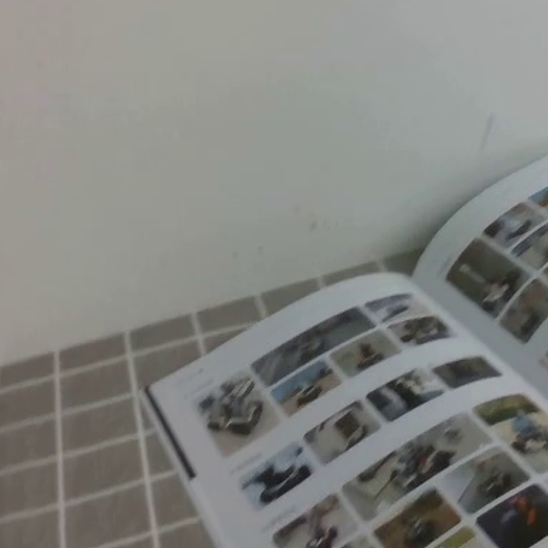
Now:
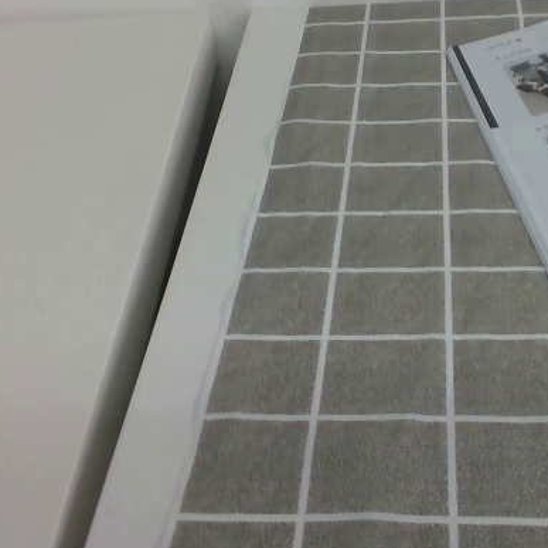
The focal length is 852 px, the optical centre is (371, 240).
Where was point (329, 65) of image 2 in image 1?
[28, 439]
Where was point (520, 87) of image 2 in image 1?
[209, 425]
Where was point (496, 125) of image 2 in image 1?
[194, 474]
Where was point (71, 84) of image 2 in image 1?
out of view
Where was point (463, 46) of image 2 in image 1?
[153, 385]
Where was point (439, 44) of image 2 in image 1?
[131, 387]
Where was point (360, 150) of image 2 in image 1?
[73, 538]
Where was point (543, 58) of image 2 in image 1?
[224, 389]
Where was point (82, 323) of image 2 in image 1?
out of view
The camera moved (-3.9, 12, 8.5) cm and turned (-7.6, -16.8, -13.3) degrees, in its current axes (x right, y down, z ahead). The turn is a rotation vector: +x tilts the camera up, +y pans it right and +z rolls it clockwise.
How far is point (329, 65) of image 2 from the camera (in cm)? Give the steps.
Same point in image 1: (28, 439)
Lens distortion: small
Without the rotation = (28, 439) rotated by (7.6, 16.8, 13.3) degrees = (276, 264)
Disparity in y = 264 - 65 = 199 px
Pixels from centre = 264 - 240 = 24 px
Depth = (focal length * move down - pixels from centre * move ahead) / disparity = (852 * 12 - 24 * 8.5) / 199 = (10224 - 204) / 199 = 10020 / 199 = 50.4 cm
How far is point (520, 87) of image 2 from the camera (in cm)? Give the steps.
Same point in image 1: (209, 425)
Lens distortion: small
Without the rotation = (209, 425) rotated by (7.6, 16.8, 13.3) degrees = (436, 295)
Disparity in y = 295 - 87 = 208 px
Pixels from centre = 295 - 240 = 55 px
Depth = (focal length * move down - pixels from centre * move ahead) / disparity = (852 * 12 - 55 * 8.5) / 208 = (10224 - 467.5) / 208 = 9756.5 / 208 = 46.9 cm
